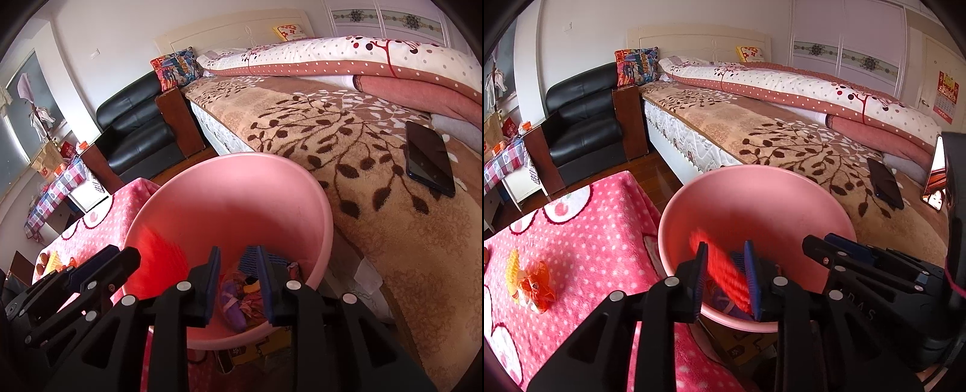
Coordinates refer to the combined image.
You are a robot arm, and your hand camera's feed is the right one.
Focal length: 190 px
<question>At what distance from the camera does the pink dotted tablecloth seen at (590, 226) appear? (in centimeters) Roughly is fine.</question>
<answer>~22 centimeters</answer>
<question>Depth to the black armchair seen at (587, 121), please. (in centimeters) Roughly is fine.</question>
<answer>~104 centimeters</answer>
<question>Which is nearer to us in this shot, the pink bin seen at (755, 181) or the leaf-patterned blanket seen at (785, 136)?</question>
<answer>The pink bin</answer>
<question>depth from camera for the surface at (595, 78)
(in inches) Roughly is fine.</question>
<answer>~41 inches</answer>
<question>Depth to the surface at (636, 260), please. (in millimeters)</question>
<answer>~182 millimeters</answer>
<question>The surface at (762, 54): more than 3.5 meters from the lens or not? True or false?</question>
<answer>False</answer>
